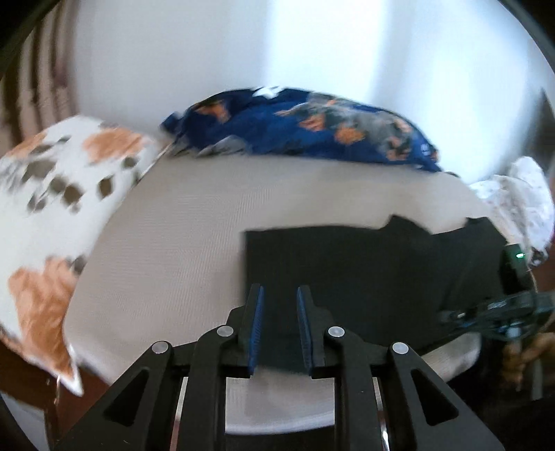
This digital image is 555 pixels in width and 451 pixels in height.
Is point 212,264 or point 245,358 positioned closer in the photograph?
point 245,358

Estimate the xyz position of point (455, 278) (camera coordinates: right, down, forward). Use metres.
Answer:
(0.303, 0.074, 0.266)

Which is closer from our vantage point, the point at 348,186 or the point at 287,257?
the point at 287,257

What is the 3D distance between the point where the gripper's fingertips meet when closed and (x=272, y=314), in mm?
96

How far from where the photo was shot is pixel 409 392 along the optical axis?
0.138 feet

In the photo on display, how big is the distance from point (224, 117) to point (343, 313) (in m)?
0.52

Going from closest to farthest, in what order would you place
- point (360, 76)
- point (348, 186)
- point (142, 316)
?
point (142, 316)
point (348, 186)
point (360, 76)

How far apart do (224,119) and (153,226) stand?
338 millimetres

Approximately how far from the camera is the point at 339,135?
0.49m

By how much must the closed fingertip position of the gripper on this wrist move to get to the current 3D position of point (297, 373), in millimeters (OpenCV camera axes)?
(19, 105, 52)

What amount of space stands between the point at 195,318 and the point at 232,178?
0.30 metres

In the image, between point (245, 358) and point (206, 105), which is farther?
point (206, 105)

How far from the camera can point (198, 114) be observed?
454mm

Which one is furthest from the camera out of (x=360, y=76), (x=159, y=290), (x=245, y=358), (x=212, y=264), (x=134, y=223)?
(x=360, y=76)

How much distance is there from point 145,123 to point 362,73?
72.8 cm

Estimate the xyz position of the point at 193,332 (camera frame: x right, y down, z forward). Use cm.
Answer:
(-9.3, 10.6, 20.3)

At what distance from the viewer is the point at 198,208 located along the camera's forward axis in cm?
34.8

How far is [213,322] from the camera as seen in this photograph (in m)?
0.21

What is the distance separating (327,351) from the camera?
70 millimetres

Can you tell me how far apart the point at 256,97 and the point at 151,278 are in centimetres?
52.4

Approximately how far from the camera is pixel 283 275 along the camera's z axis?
0.809 feet

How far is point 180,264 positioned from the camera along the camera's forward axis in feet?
0.87

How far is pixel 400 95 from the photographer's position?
0.54 metres

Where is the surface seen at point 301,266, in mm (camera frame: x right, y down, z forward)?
(28, 38, 256)

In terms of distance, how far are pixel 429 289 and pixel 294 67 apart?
0.65m

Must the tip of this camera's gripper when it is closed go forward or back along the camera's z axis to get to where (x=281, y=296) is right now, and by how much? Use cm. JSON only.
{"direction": "forward", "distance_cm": 9.8}

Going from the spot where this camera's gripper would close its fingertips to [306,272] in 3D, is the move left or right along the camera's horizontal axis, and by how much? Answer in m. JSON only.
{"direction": "right", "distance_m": 0.034}
